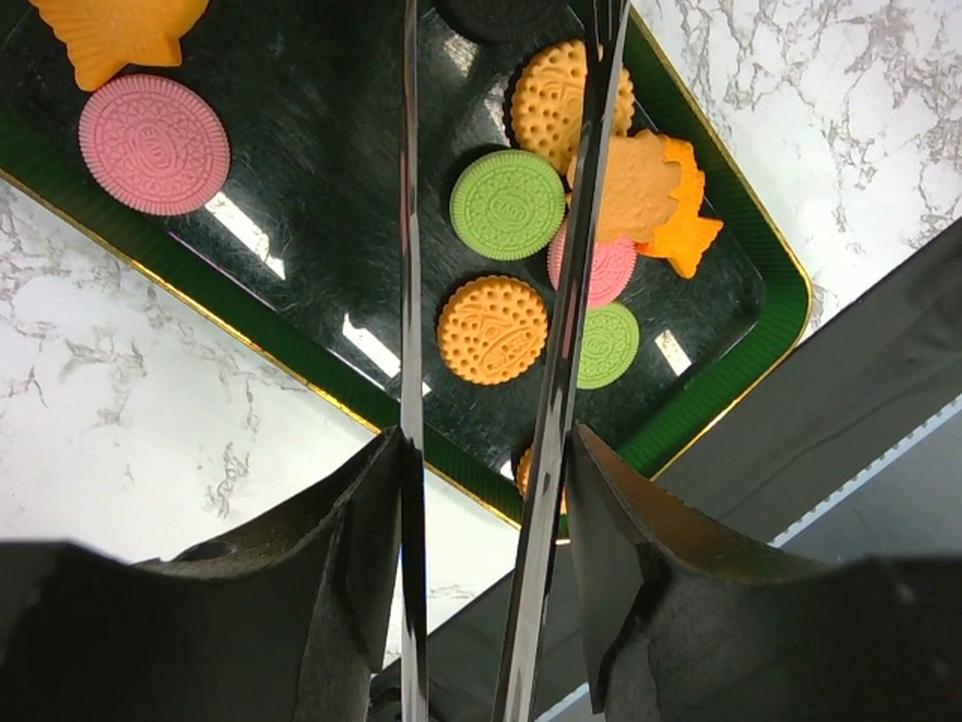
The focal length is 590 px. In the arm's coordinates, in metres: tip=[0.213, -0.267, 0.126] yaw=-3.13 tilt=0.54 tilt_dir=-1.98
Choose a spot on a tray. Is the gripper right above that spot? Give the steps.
Tray: pixel (292, 259)
Going straight down, the gripper lands at: (422, 307)
Gap right in the image ≈ -0.050 m
Gap up in the image ≈ 0.024 m
Image right, in the arm's axes = (cos(yaw), sin(yaw)) = (cos(-3.13), sin(-3.13)) = (-1.000, -0.012)
Image up, in the arm's axes = (-sin(yaw), cos(yaw)) = (0.012, -1.000)
Move = gap right × image right + gap up × image up = -0.050 × (-1.000, -0.012) + 0.024 × (0.012, -1.000) = (0.050, -0.023) m
New position = tip + move = (0.213, -0.267) + (0.050, -0.023) = (0.263, -0.290) m
Length of the move = √(0.050² + (-0.023)²) = 0.055 m
Lined up (within 0.02 m)? 0.055 ≥ 0.02, so no
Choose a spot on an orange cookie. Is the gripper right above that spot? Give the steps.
Orange cookie: pixel (492, 330)
Going straight down, the gripper lands at: (422, 307)
Gap right in the image ≈ 0.028 m
Gap up in the image ≈ -0.009 m
Image right, in the arm's axes = (cos(yaw), sin(yaw)) = (cos(-3.13), sin(-3.13)) = (-1.000, -0.012)
Image up, in the arm's axes = (-sin(yaw), cos(yaw)) = (0.012, -1.000)
Move = gap right × image right + gap up × image up = 0.028 × (-1.000, -0.012) + (-0.009) × (0.012, -1.000) = (-0.028, 0.009) m
New position = tip + move = (0.213, -0.267) + (-0.028, 0.009) = (0.185, -0.258) m
Length of the move = √((-0.028)² + 0.009²) = 0.029 m
Lined up (within 0.02 m)? 0.029 ≥ 0.02, so no
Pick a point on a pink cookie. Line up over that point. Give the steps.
Pink cookie: pixel (155, 149)
Going straight down, the gripper lands at: (422, 307)
Gap right in the image ≈ -0.088 m
Gap up in the image ≈ 0.066 m
Image right, in the arm's axes = (cos(yaw), sin(yaw)) = (cos(-3.13), sin(-3.13)) = (-1.000, -0.012)
Image up, in the arm's axes = (-sin(yaw), cos(yaw)) = (0.012, -1.000)
Move = gap right × image right + gap up × image up = -0.088 × (-1.000, -0.012) + 0.066 × (0.012, -1.000) = (0.089, -0.065) m
New position = tip + move = (0.213, -0.267) + (0.089, -0.065) = (0.302, -0.332) m
Length of the move = √(0.089² + (-0.065)²) = 0.110 m
Already lined up (within 0.02 m)? 0.110 ≥ 0.02, so no
